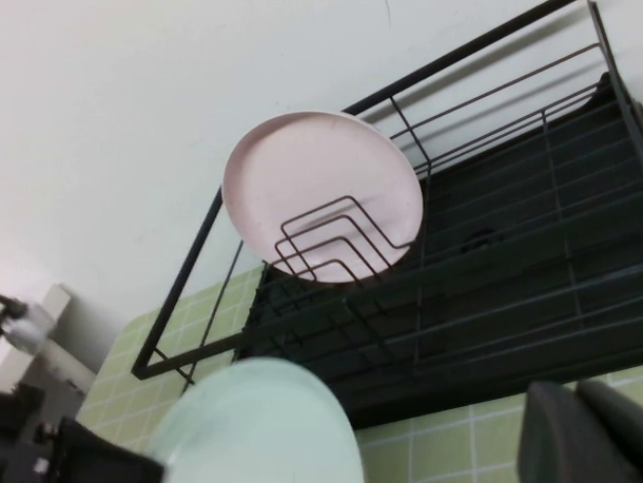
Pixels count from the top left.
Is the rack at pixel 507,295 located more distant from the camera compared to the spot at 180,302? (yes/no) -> No.
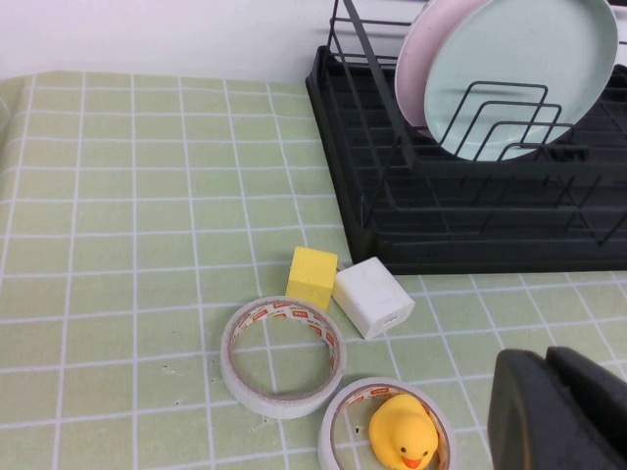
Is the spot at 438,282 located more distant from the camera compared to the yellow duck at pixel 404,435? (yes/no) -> Yes.
